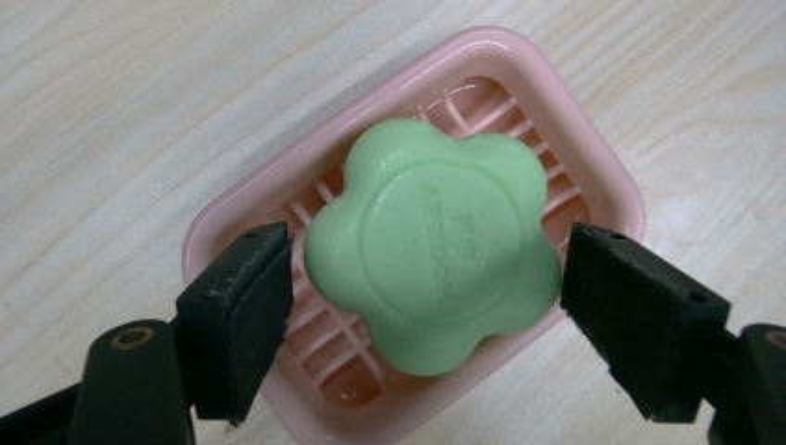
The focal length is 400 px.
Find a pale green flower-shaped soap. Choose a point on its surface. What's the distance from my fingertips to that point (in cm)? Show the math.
Where the fingertips would meet: at (427, 249), depth ≈ 11.4 cm
Pale green flower-shaped soap: at (432, 254), depth ≈ 9.6 cm
Ahead = object depth − fingertip depth = 9.6 − 11.4 = -1.8 cm
Right of the fingertips ≈ 0.0 cm
Down from the fingertips ≈ 0.0 cm
Distance = √(ahead² + right² + down²) = √((-1.8)² + 0.0² + 0.0²) = 1.8 cm
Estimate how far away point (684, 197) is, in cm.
15.2
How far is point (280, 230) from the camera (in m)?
0.088
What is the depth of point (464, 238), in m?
0.096
